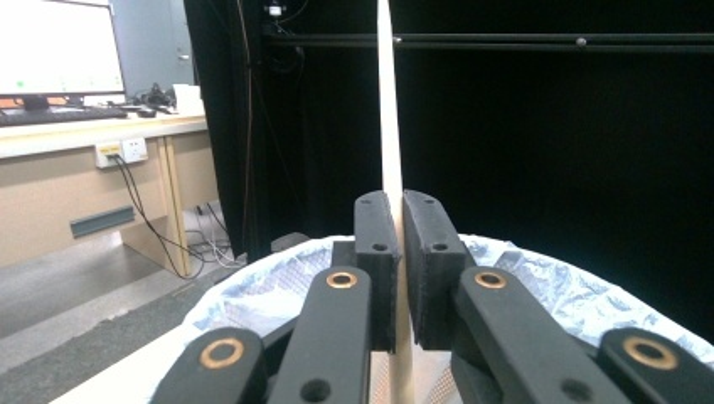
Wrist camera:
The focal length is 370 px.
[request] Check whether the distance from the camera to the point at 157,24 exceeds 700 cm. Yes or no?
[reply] no
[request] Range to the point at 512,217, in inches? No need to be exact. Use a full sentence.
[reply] The depth of the point at 512,217 is 44 in.
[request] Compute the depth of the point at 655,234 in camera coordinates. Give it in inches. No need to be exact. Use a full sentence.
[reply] The camera is separated from the point at 655,234 by 36 in.
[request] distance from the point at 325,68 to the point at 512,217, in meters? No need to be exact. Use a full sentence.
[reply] The real-world distance between the point at 325,68 and the point at 512,217 is approximately 0.86 m.
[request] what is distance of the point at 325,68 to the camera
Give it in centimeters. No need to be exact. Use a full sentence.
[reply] Looking through the camera, the point at 325,68 is about 138 cm away.
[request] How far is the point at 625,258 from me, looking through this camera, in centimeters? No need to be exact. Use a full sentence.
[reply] The point at 625,258 sits 96 cm from the camera.
